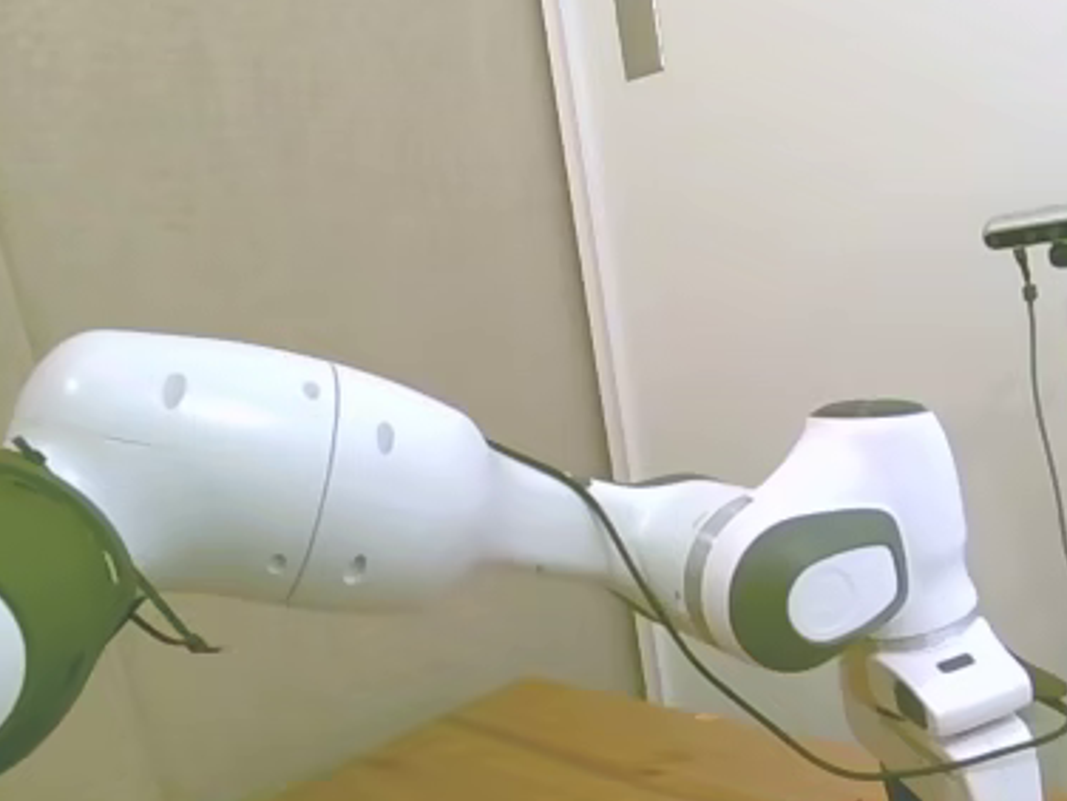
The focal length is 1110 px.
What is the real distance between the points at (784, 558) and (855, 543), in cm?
4.0
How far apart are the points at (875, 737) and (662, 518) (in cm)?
22.6
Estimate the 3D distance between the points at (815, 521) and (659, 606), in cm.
12.3
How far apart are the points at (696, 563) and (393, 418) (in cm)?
20.4
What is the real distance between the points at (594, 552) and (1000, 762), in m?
0.256
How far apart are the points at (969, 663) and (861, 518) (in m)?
0.112
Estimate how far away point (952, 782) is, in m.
0.647
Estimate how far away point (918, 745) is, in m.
0.683
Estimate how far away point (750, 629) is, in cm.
57.6
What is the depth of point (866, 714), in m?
0.757
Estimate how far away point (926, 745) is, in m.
0.675
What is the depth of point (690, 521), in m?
0.631
